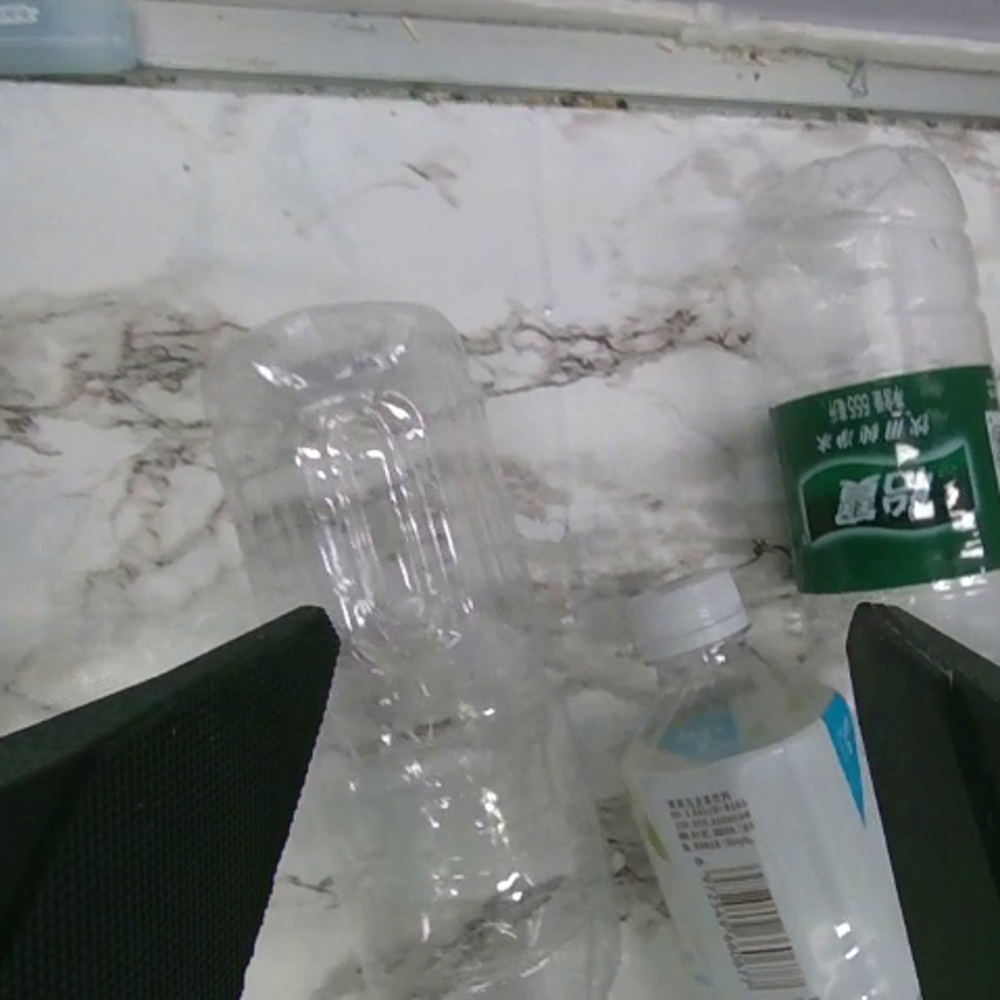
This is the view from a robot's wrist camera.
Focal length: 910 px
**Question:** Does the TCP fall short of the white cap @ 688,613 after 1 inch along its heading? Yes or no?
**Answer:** Yes.

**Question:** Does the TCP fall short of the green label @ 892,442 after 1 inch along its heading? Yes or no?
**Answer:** Yes.

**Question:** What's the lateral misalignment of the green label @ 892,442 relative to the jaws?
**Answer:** Right by 0.075 meters.

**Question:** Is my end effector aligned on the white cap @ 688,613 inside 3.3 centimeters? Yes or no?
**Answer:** No.

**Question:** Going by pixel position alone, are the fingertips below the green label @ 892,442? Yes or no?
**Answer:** Yes.

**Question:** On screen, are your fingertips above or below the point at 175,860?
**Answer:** Above.

